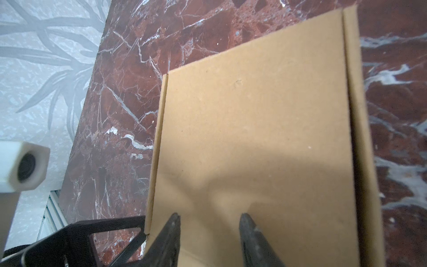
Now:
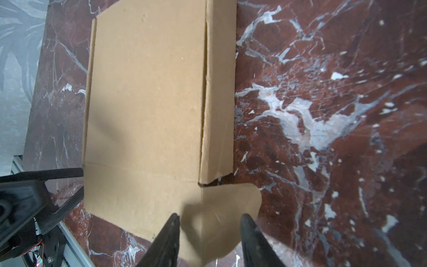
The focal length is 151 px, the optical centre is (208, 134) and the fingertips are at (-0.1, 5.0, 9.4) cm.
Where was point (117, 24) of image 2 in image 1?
[195, 83]
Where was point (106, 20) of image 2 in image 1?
[181, 78]
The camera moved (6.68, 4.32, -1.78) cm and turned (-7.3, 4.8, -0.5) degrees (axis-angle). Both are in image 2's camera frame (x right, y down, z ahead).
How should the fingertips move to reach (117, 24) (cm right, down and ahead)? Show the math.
Same point in image 1: (195, 83)
Lens distortion: small
Corrected for the turn = (195, 83) rotated by (7.3, -4.8, 0.5) degrees = (182, 60)
Disparity in x = 182 - 117 = 65 px
Pixels from centre = 182 - 208 = -26 px
Depth = (focal length · move right - pixels from centre · move ahead) / disparity = (151 · 6.68 - (-26) · (-1.78)) / 65 = (1008.68 - 46.28) / 65 = 962.4 / 65 = 14.8 cm
Right of the camera ≈ -8.9 cm
Down from the camera ≈ -10.1 cm
From the fingertips = (right, down, depth) - fingertips = (-8.9, -10.1, 14.8) - (-0.1, 5.0, 9.4) = (-8.8, -15.1, 5.4) cm
Would closing now pinch that exact spot? no
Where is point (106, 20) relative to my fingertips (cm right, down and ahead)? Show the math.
Same point in image 1: (181, 78)
Lens distortion: small
Corrected for the turn = (181, 78) rotated by (7.3, -4.8, 0.5) degrees = (166, 53)
Disparity in x = 166 - 106 = 60 px
Pixels from centre = 166 - 208 = -42 px
Depth = (focal length · move right - pixels from centre · move ahead) / disparity = (151 · 6.68 - (-42) · (-1.78)) / 60 = (1008.68 - 74.76) / 60 = 933.92 / 60 = 15.6 cm
Right of the camera ≈ -10.5 cm
Down from the camera ≈ -11.1 cm
From the fingertips = (right, down, depth) - fingertips = (-10.5, -11.1, 15.6) - (-0.1, 5.0, 9.4) = (-10.4, -16.1, 6.2) cm
Would closing now pinch that exact spot? no
